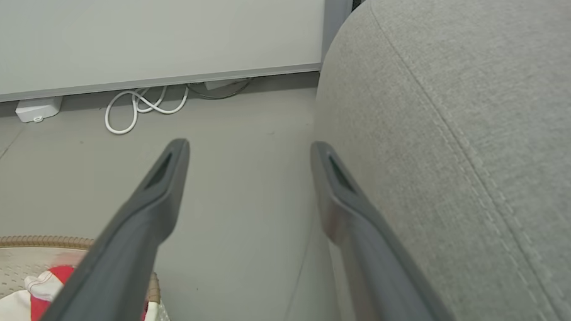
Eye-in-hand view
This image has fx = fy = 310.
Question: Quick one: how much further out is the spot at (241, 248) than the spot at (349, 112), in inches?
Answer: around 8.9 in

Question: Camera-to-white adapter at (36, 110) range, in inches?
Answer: around 26.6 in

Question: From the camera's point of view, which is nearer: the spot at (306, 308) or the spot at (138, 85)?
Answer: the spot at (306, 308)

